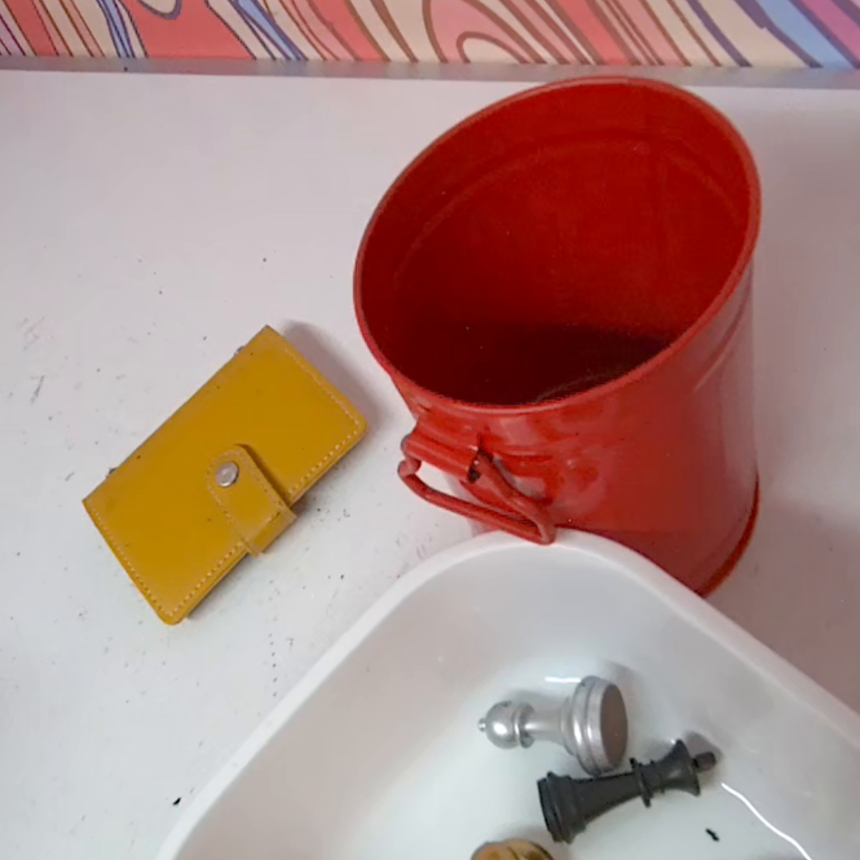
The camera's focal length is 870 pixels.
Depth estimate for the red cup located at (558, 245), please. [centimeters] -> Looks like 25.4 cm.
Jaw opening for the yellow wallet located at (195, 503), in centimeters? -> Close to 10.6 cm.
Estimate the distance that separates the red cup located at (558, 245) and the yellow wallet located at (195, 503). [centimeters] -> Best guess: 17.1 cm.
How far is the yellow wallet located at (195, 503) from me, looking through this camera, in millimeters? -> It's about 345 mm away.
